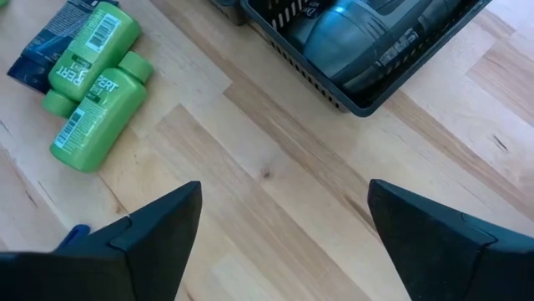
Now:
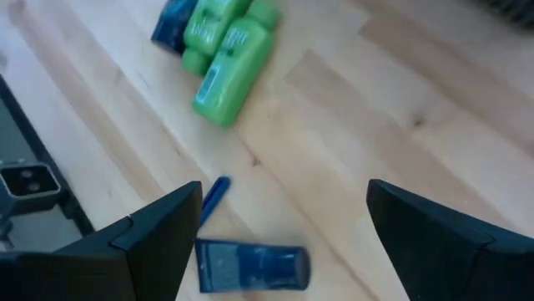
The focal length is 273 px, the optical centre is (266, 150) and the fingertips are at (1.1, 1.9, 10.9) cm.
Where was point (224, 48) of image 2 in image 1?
[91, 94]
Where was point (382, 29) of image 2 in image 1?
[242, 94]
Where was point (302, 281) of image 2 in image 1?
out of view
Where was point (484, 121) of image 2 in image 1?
[315, 177]
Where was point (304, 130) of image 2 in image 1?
[171, 178]
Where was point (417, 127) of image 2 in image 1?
[266, 178]
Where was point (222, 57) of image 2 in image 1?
[88, 102]
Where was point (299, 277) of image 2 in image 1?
out of view
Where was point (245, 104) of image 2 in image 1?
[113, 150]
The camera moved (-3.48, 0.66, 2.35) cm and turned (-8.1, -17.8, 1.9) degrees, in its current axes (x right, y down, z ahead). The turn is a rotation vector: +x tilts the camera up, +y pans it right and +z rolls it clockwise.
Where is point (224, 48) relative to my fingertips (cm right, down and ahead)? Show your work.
Match in image 1: (91, 94)
Lens distortion: small
Corrected for the turn = (91, 94) rotated by (8.1, 17.8, -1.9) degrees = (188, 67)
Disparity in x = 188 − 224 = -36 px
Pixels from centre = 188 − 266 = -78 px
Depth = (focal length × move right − pixels from centre × move ahead) ÷ disparity = (273 × (-3.48) − (-78) × 2.35) ÷ (-36) = (-950.04 − (-183.3)) ÷ (-36) = -766.74 ÷ (-36) = 21.3 cm
Right of the camera = (x − centre x) × depth ÷ focal length = (224 − 266) × 21.3 ÷ 273 = -3.3 cm
Down from the camera = (y − centre y) × depth ÷ focal length = (48 − 150) × 21.3 ÷ 273 = -8.0 cm
From the fingertips = (right, down, depth) − fingertips = (-3.3, -8.0, 21.3) − (1.1, 1.9, 10.9) = (-4.4, -9.9, 10.4) cm
If I closed now, would that point be between the fingertips? no
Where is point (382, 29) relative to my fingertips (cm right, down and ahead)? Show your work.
Match in image 1: (242, 94)
Lens distortion: small
Corrected for the turn = (242, 94) rotated by (8.1, 17.8, -1.9) degrees = (326, 50)
Disparity in x = 326 − 382 = -56 px
Pixels from centre = 326 − 266 = 60 px
Depth = (focal length × move right − pixels from centre × move ahead) ÷ disparity = (273 × (-3.48) − 60 × 2.35) ÷ (-56) = (-950.04 − 141) ÷ (-56) = -1091.04 ÷ (-56) = 19.5 cm
Right of the camera ≈ 8.4 cm
Down from the camera ≈ -8.8 cm
From the fingertips = (right, down, depth) − fingertips = (8.4, -8.8, 19.5) − (1.1, 1.9, 10.9) = (7.3, -10.7, 8.6) cm
If I closed now, would that point be between the fingertips? no
